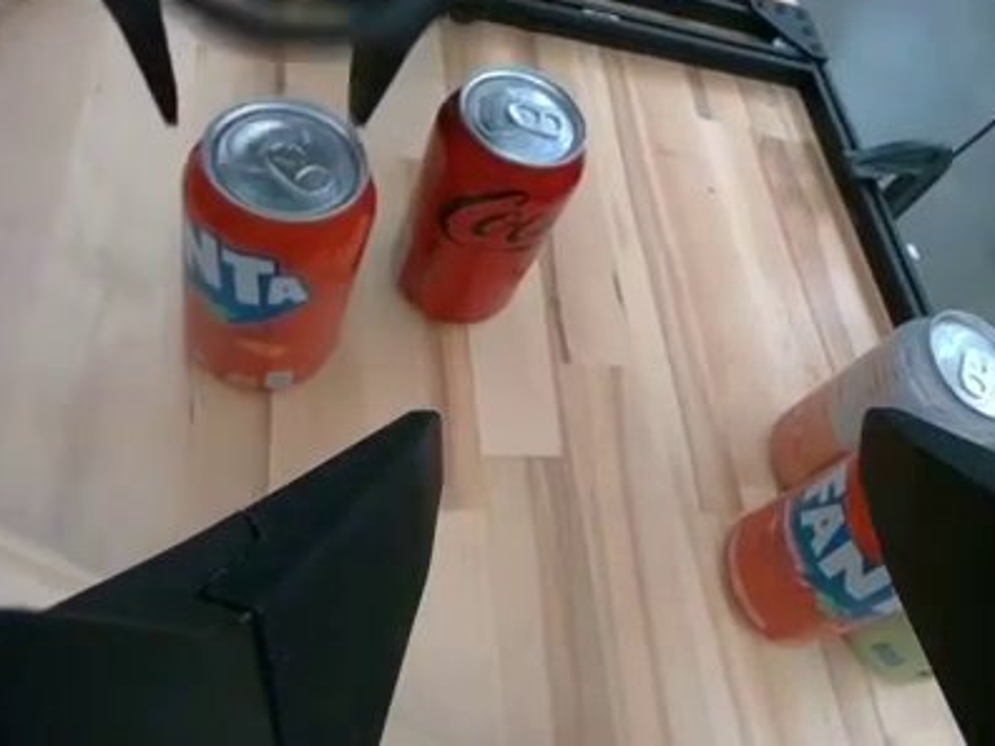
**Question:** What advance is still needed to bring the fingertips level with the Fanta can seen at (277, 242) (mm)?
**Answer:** 169 millimetres.

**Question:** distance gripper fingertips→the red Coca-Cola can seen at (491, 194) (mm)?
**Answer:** 232 millimetres.

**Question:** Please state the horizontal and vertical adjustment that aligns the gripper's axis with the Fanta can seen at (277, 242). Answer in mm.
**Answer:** Left: 115 millimetres, down: 23 millimetres.

